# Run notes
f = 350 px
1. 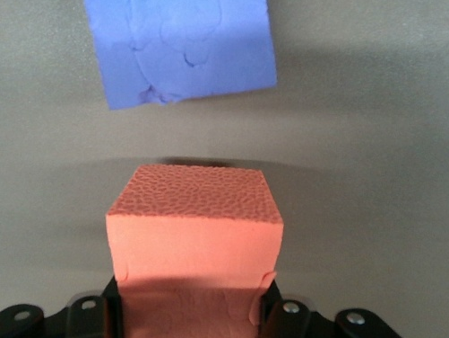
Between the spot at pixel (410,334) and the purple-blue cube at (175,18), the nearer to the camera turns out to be the purple-blue cube at (175,18).
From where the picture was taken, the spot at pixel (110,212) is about 11 cm away.
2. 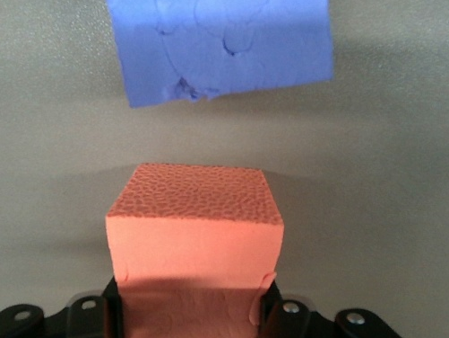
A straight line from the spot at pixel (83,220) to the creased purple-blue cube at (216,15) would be 13 cm long.
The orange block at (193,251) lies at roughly 11 cm from the camera.
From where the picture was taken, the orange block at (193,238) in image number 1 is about 11 cm away.
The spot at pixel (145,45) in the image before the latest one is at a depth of 12 cm.
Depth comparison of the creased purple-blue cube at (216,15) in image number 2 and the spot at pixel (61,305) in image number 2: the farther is the spot at pixel (61,305) in image number 2.
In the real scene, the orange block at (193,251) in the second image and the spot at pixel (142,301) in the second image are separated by 3 cm, point to point.
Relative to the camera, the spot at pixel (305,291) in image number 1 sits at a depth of 22 cm.
